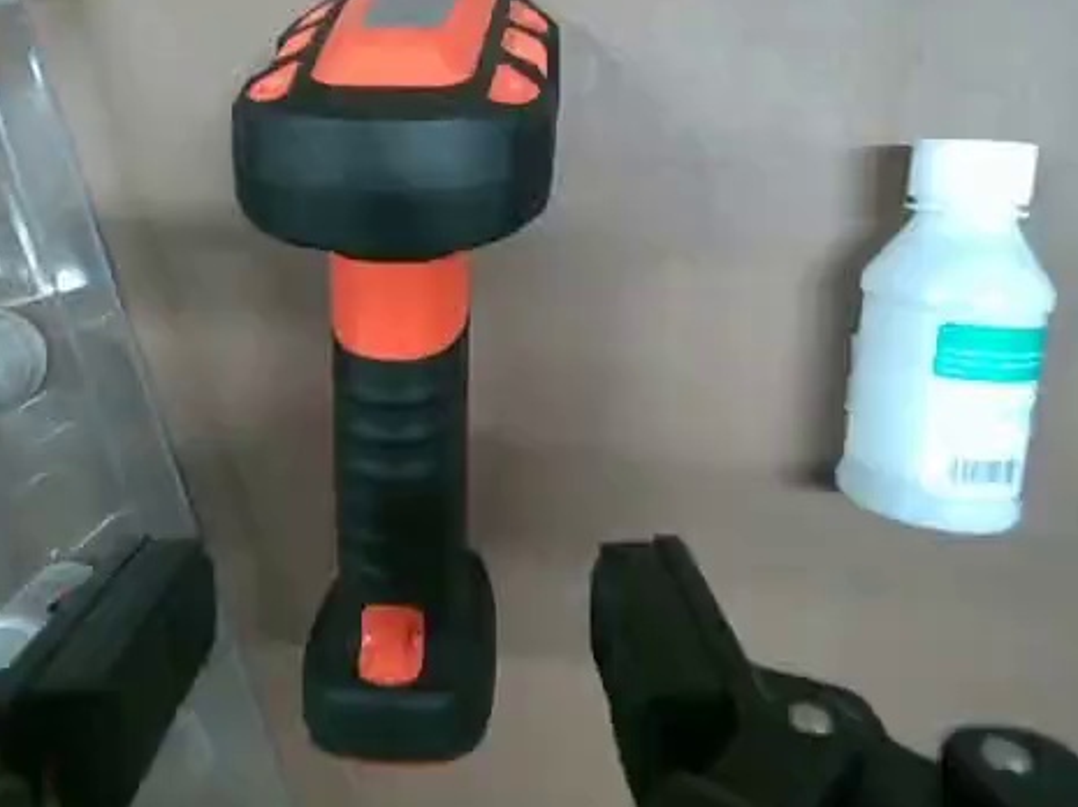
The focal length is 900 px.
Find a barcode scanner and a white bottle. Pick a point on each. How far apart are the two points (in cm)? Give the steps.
Barcode scanner: at (397, 295), depth ≈ 19.1 cm
White bottle: at (947, 365), depth ≈ 22.3 cm
Gap across the image ≈ 13.6 cm
Depth gap = 22.3 − 19.1 = 3.2 cm
Distance = √(gap across the image² + depth gap²) = √(13.6² + 3.2²) = 14.0 cm
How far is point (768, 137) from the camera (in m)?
0.257
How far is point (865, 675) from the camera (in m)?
0.278
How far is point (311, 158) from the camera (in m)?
0.173
